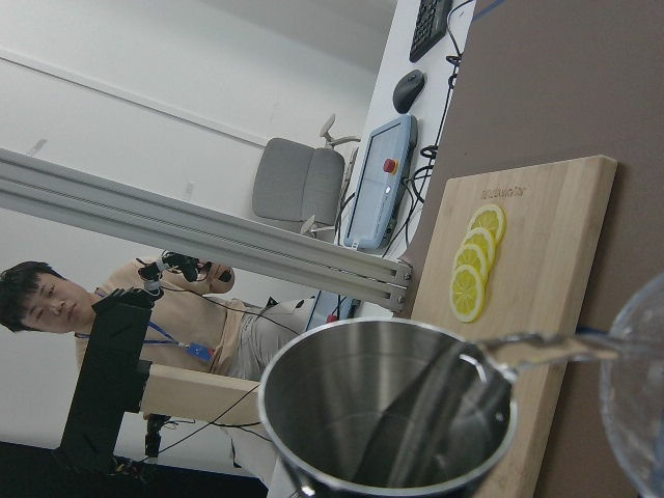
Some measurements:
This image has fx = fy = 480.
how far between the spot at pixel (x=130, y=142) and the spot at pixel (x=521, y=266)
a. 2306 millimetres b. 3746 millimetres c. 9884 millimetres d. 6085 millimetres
a
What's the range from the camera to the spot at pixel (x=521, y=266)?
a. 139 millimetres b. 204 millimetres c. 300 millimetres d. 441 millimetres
d
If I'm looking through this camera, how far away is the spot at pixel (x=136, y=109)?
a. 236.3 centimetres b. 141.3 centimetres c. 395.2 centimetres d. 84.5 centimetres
a
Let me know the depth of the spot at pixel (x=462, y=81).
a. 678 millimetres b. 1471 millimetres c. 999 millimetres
a
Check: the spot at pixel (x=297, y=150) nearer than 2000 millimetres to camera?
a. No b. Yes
a
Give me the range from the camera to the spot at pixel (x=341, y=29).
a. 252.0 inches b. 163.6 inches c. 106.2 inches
c
